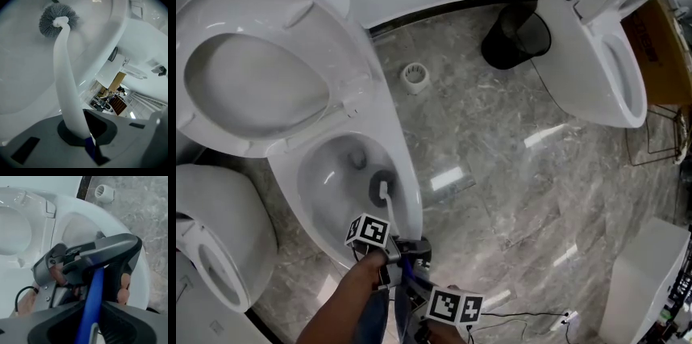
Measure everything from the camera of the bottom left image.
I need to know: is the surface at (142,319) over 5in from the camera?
No
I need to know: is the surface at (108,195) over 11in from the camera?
Yes
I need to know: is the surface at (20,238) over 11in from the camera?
Yes
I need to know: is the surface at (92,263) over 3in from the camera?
Yes
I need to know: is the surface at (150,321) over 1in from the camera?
Yes
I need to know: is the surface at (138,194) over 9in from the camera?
Yes
